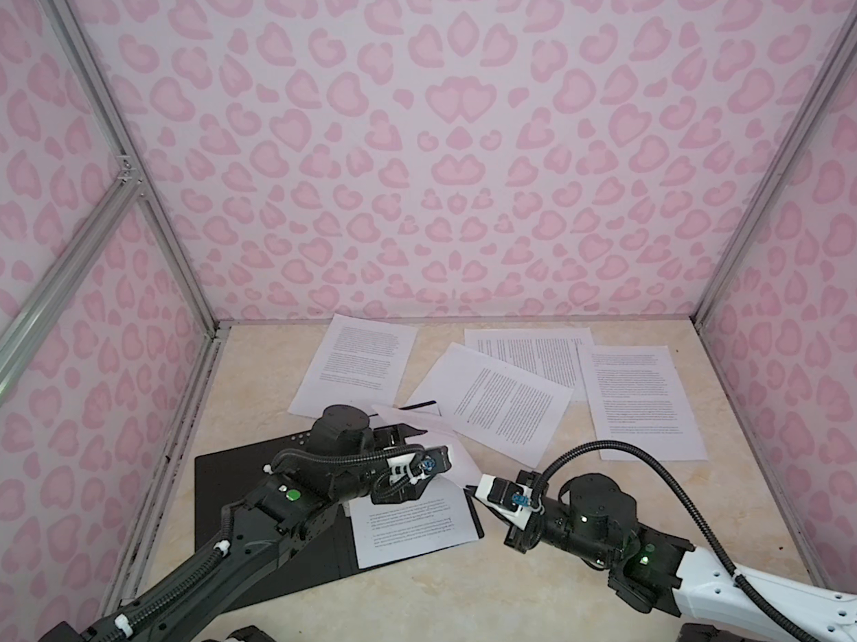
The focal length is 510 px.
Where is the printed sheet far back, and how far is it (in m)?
(567, 351), 1.175 m
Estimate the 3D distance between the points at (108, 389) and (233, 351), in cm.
31.6
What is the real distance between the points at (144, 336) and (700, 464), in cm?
111.4
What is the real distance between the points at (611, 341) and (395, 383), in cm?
51.6
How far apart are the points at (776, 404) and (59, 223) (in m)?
1.315
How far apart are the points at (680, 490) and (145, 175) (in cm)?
102.4
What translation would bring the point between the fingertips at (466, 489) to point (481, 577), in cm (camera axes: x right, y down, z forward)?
3.4, 17.7, 12.5
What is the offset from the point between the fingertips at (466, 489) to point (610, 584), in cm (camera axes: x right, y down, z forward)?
16.0, 8.2, -12.6
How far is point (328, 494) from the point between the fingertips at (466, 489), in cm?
22.1
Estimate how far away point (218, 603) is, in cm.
48.4
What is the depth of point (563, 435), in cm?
102.8
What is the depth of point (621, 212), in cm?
105.7
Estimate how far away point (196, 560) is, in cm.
48.7
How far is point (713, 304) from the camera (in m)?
1.207
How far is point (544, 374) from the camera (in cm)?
113.3
